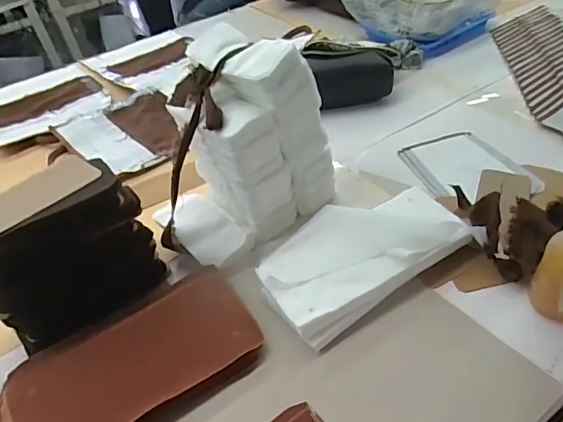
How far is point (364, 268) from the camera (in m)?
0.579
